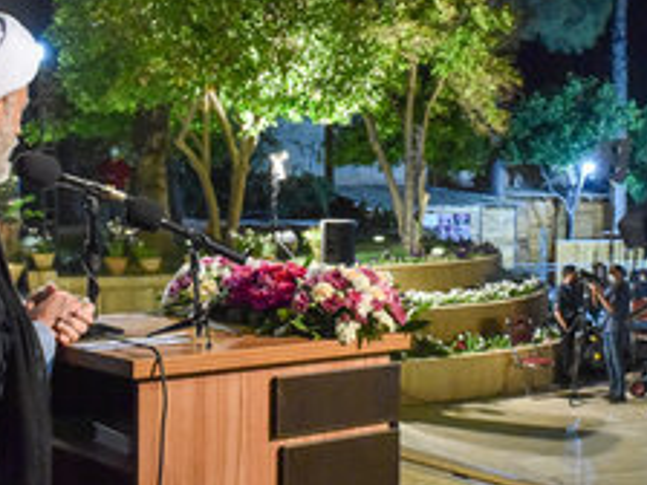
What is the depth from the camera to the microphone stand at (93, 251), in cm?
300.4
